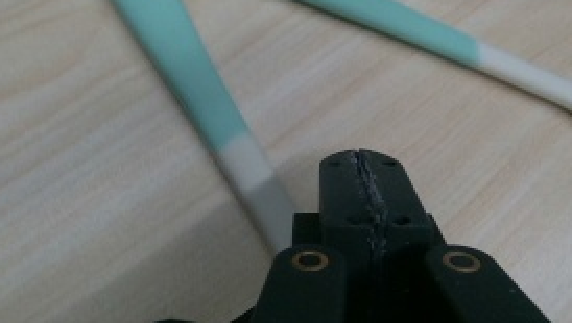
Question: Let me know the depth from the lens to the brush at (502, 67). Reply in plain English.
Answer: About 13.6 centimeters from the camera.

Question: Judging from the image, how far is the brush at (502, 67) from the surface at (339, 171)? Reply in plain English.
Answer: About 7.7 centimeters apart.

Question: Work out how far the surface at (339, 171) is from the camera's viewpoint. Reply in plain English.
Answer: Close to 9.3 centimeters.

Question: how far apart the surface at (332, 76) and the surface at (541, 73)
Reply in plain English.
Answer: I'd say 6.6 centimeters.

